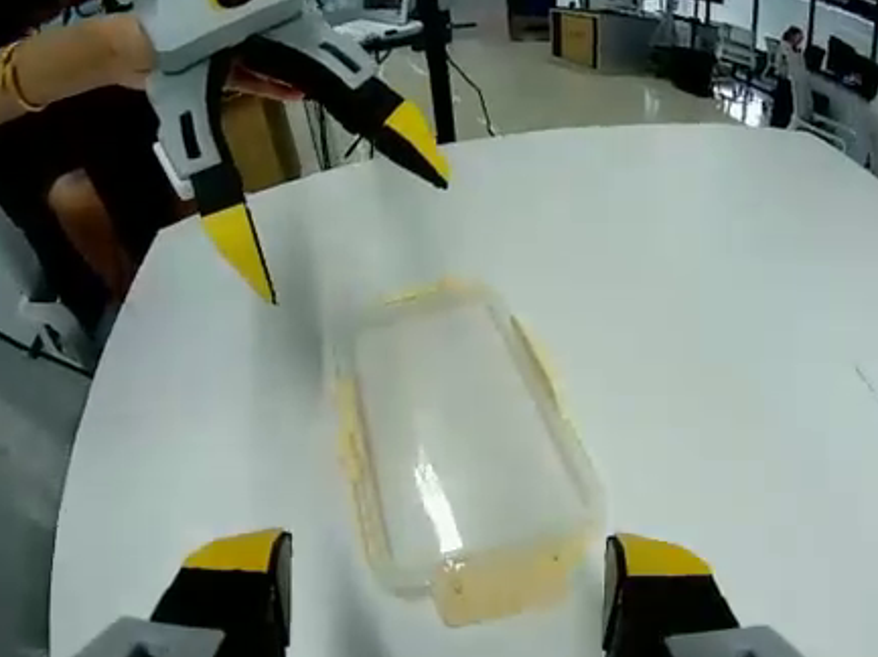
Determine the physical width of the container.
A. 22 centimetres
B. 11 centimetres
B. 11 centimetres
What's the camera's distance to the container?
A. 40 centimetres
B. 21 centimetres
B. 21 centimetres
